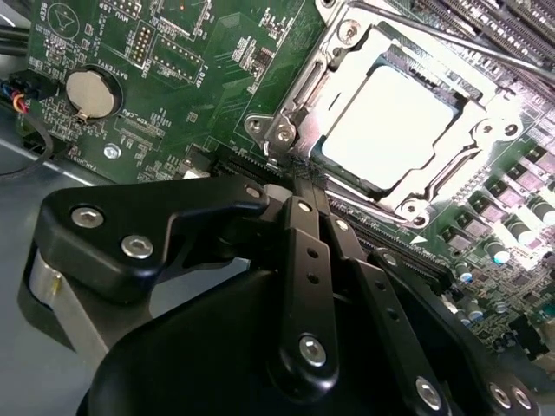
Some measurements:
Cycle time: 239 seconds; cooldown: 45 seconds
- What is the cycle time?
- 239 seconds
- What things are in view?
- Gripper, circuit board, processor socket, coin battery, wires, screws
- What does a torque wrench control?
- How tightly a fastener is turned
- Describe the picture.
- A black mechanical gripper is held over a green circuit board with a brightly lit processor socket.
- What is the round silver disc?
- It is a coin cell battery in a holder.
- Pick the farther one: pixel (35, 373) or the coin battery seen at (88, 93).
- Pixel (35, 373).
